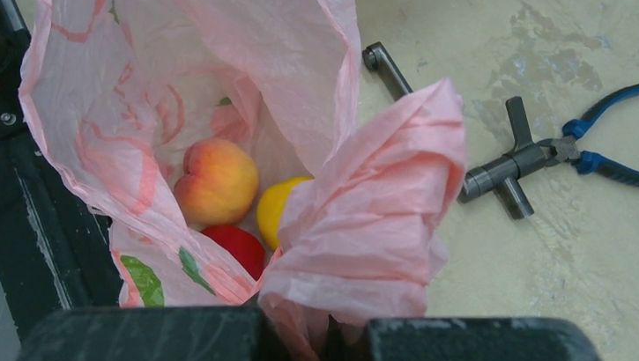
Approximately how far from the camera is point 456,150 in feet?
0.254

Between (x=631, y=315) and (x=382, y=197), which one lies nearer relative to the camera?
(x=382, y=197)

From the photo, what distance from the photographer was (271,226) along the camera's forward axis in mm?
319

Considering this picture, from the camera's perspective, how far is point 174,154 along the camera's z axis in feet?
1.136

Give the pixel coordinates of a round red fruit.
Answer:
[234, 246]

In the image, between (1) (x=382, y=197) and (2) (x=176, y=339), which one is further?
(1) (x=382, y=197)

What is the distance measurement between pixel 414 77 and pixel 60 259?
40.8 cm

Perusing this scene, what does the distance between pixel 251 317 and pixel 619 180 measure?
46.0 centimetres

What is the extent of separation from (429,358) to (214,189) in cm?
30.2

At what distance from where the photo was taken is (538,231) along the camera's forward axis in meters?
0.369

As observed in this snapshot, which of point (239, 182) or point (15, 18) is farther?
point (15, 18)

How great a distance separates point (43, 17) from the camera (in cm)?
16.9

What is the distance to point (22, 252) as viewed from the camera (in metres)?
0.370

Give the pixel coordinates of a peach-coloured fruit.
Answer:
(217,181)

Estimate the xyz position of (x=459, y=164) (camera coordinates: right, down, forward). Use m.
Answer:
(0.029, -0.003, 0.078)

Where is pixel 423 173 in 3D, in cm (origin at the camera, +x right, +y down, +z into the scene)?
(2.1, -0.1, 7.5)

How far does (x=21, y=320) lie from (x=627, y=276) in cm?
57.1

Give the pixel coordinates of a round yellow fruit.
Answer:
(281, 209)

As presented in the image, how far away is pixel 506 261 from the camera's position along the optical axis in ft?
1.186

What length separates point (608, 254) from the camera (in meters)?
0.360
